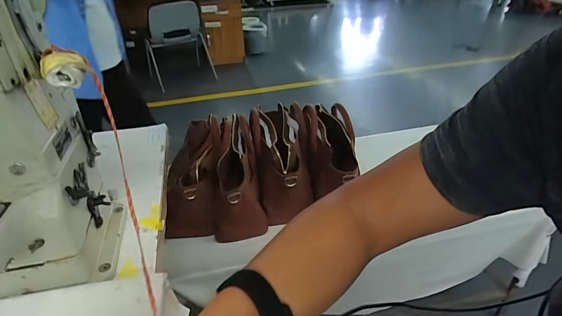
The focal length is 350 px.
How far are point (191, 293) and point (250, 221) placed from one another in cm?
19.7

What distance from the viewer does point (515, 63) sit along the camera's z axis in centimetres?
25.8

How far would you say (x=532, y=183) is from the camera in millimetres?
257

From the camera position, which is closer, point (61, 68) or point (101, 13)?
point (61, 68)

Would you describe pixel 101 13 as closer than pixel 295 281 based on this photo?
No

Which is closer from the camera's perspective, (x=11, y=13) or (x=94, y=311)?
(x=11, y=13)

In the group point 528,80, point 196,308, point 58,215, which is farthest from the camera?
point 196,308

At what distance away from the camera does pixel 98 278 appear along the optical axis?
455mm

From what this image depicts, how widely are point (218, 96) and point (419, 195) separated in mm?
2707

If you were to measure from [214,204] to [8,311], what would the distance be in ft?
1.30

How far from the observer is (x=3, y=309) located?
0.40 metres

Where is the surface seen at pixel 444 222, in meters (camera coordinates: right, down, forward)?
(0.151, 0.060, 0.320)

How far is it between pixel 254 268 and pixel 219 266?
1.534ft

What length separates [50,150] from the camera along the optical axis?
0.40 metres

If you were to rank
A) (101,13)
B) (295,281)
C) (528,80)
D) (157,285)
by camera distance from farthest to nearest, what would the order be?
(101,13), (157,285), (295,281), (528,80)

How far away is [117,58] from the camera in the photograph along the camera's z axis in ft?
3.97

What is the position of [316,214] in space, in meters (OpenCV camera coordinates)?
(0.035, 0.057, 0.347)

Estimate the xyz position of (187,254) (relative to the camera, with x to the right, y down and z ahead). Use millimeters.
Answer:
(-210, 218, 777)

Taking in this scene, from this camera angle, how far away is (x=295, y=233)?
331mm

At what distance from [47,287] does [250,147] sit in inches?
17.53

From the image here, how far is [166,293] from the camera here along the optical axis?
0.45 meters

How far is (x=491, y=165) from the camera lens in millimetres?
265

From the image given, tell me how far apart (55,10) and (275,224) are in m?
0.76
